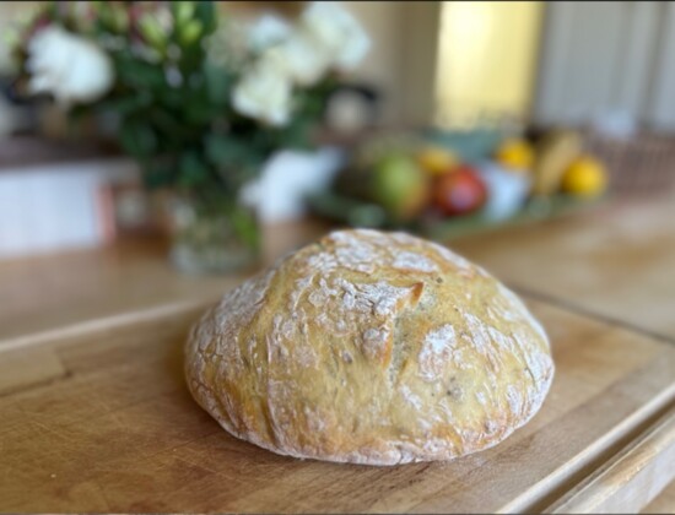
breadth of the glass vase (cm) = 11.1
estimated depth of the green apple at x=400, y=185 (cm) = 116.5
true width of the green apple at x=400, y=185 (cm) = 8.5
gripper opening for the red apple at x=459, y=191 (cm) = 6.7
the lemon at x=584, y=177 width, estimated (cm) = 6.6
